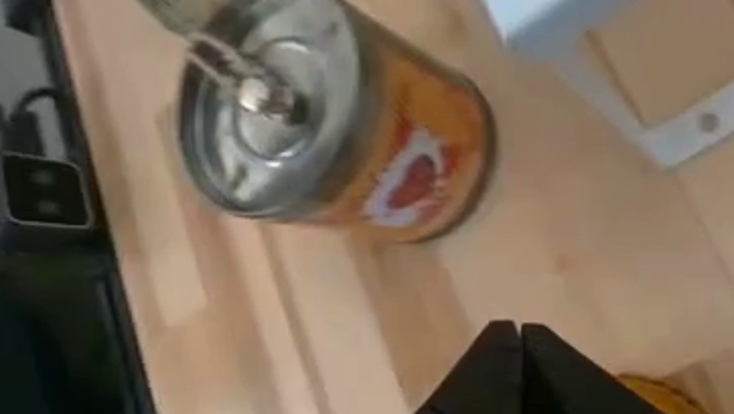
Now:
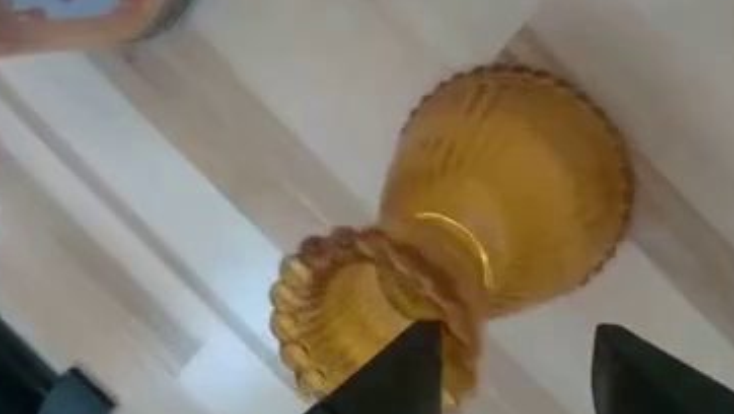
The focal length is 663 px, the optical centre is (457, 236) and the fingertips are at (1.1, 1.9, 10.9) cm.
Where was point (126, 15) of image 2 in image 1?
[408, 231]
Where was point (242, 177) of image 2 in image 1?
[418, 369]
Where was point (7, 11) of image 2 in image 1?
[357, 213]
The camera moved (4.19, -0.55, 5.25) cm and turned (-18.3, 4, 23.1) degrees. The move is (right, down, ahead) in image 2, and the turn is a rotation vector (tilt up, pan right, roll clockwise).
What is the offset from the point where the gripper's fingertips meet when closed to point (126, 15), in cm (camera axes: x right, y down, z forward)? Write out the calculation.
In image 1: (408, 231)
Lens distortion: small
With the camera's turn undone = (408, 231) rotated by (18.3, -4, -23.1) degrees = (316, 47)
Shift in x = 316 − 126 = 190 px
Pixels from centre = 316 − 457 = -141 px
Depth = (focal length × move right − pixels from centre × move ahead) ÷ shift = (663 × 4.19 − (-141) × 5.25) ÷ 190 = (2777.97 − (-740.25)) ÷ 190 = 3518.22 ÷ 190 = 18.5 cm
Right of the camera = (x − centre x) × depth ÷ focal length = (126 − 457) × 18.5 ÷ 663 = -9.2 cm
Down from the camera = (y − centre y) × depth ÷ focal length = (15 − 236) × 18.5 ÷ 663 = -6.2 cm
Offset = (right, down, depth) − fingertips = (-9.2, -6.2, 18.5) − (1.1, 1.9, 10.9) = (-10.3, -8.1, 7.6) cm
If I closed now, would that point be between the fingertips? no
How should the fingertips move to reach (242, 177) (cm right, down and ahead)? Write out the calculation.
In image 1: (418, 369)
Lens distortion: small
With the camera's turn undone = (418, 369) rotated by (18.3, -4, -23.1) degrees = (386, 175)
Shift in x = 386 − 242 = 144 px
Pixels from centre = 386 − 457 = -71 px
Depth = (focal length × move right − pixels from centre × move ahead) ÷ shift = (663 × 4.19 − (-71) × 5.25) ÷ 144 = (2777.97 − (-372.75)) ÷ 144 = 3150.72 ÷ 144 = 21.9 cm
Right of the camera = (x − centre x) × depth ÷ focal length = (242 − 457) × 21.9 ÷ 663 = -7.1 cm
Down from the camera = (y − centre y) × depth ÷ focal length = (177 − 236) × 21.9 ÷ 663 = -1.9 cm
Offset = (right, down, depth) − fingertips = (-7.1, -1.9, 21.9) − (1.1, 1.9, 10.9) = (-8.2, -3.8, 11.0) cm
If I closed now, would that point be between the fingertips? no
